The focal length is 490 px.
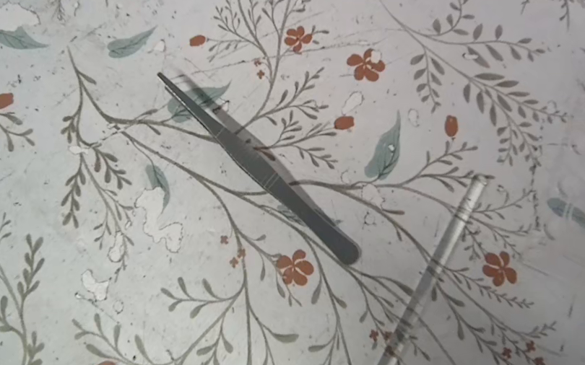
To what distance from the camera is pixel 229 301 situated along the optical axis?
0.21 meters

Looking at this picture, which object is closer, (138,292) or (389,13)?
(138,292)

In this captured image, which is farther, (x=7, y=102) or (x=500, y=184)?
(x=7, y=102)

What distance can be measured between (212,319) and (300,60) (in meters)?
0.12

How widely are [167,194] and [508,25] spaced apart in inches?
7.07

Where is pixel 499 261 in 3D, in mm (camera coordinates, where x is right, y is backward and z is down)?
(89, -211, 32)

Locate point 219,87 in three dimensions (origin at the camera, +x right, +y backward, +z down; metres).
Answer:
(-0.036, -0.235, -0.043)

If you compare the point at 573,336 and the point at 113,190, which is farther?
the point at 113,190

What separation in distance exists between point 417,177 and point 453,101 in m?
0.04

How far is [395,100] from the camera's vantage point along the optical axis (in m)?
0.23

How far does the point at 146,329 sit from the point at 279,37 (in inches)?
5.57

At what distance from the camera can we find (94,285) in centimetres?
21.9

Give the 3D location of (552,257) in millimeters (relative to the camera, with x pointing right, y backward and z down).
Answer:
(111, -209, 30)

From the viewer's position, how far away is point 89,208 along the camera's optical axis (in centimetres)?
22.6

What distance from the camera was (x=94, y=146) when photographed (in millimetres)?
232

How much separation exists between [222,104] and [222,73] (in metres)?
0.01

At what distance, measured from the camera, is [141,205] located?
225 millimetres

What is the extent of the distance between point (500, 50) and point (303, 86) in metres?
0.10

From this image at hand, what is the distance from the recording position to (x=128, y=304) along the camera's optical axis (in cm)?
21.6

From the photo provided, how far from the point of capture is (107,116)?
23.5 centimetres

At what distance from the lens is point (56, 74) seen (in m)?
0.24
